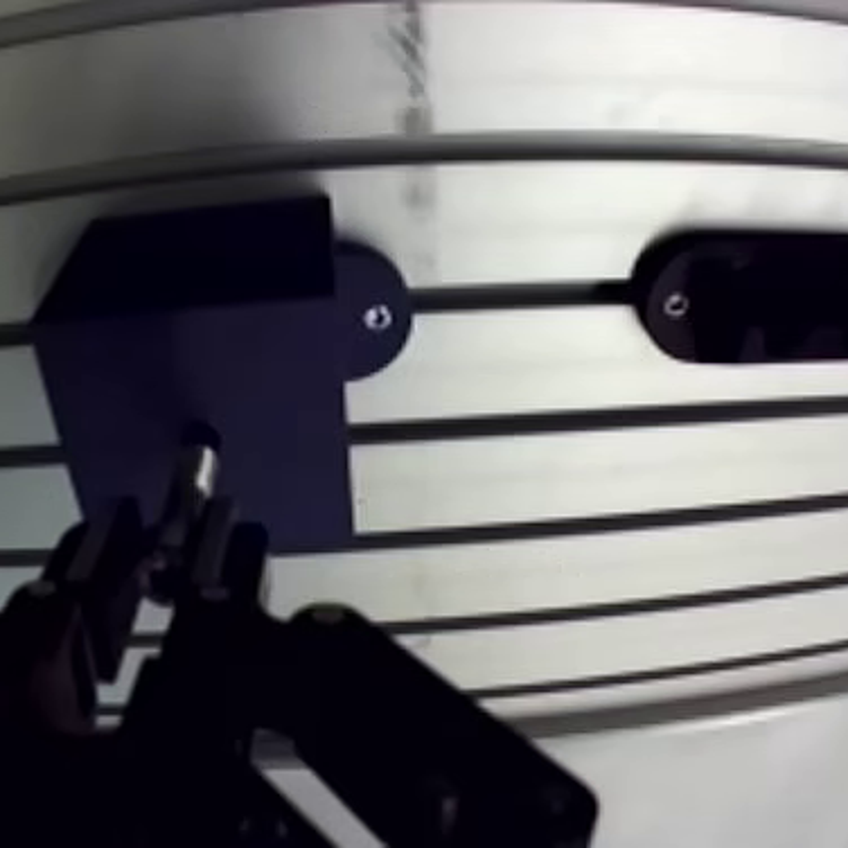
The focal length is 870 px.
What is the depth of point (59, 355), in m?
0.201
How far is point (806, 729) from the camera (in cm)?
40.1
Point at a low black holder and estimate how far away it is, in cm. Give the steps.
Location: (215, 316)
Opposite edges: (35, 317), (344, 383)
Size in pixels = sqrt((344 - 35)^2 + (383 - 317)^2) = 316 px
True size ≈ 7.7 cm
Distance = focal length * true size / size in pixels = 870 * 7.7 / 316 = 21.2 cm
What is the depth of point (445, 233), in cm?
25.7
